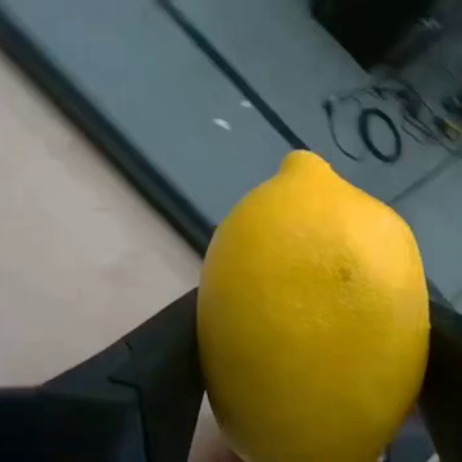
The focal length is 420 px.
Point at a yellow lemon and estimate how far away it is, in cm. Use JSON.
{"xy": [316, 308], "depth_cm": 7.1}
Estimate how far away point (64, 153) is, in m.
0.311
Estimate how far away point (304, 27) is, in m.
2.091
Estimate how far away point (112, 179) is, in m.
0.323
